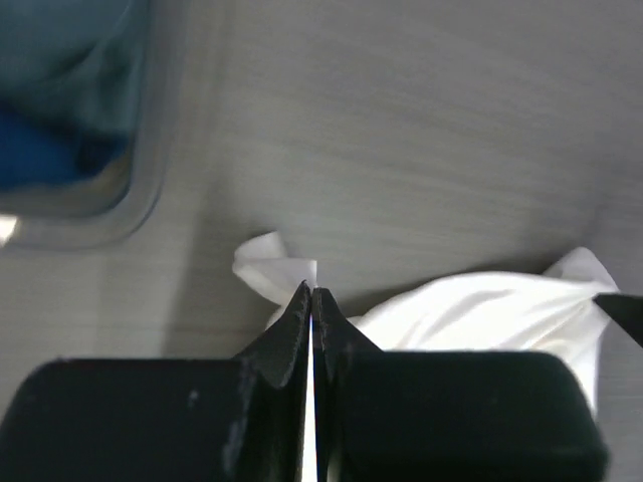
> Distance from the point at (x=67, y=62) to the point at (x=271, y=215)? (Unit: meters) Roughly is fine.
about 0.16 meters
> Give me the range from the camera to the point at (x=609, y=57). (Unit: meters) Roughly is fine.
about 0.39 meters
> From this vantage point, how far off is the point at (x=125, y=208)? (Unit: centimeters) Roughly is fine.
about 20 centimeters
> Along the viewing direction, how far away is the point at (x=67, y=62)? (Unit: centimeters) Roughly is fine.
about 19 centimeters
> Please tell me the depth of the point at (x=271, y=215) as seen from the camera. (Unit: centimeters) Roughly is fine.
about 31 centimeters
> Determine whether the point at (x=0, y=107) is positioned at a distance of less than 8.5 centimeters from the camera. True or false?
false
